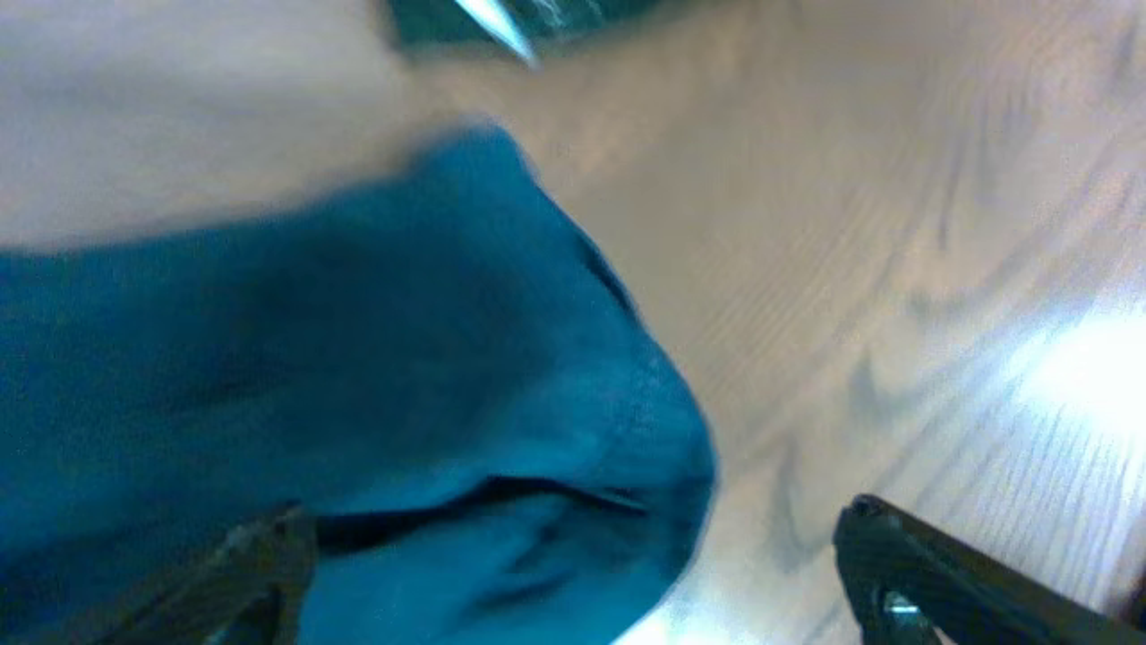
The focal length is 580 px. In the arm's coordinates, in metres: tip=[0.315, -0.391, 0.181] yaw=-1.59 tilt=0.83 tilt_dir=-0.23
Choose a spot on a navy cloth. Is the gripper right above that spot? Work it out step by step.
Navy cloth: at (376, 357)
Spot straight below the gripper: (486, 531)
Gap right in the picture: about -0.055 m
Gap up in the picture: about 0.077 m
Picture right, in the arm's axes = (cos(yaw), sin(yaw)) = (cos(-1.59), sin(-1.59)) = (-0.019, -1.000)
Picture up, in the arm's axes = (-sin(yaw), cos(yaw)) = (1.000, -0.019)
Move = gap right * picture right + gap up * picture up = -0.055 * (-0.019, -1.000) + 0.077 * (1.000, -0.019) = (0.078, 0.054) m
New position = tip + move = (0.315, -0.391) + (0.078, 0.054) = (0.393, -0.337) m
Length of the move = sqrt(0.078^2 + 0.054^2) = 0.095 m
Lined up (within 0.02 m)? 0.095 >= 0.02, so no
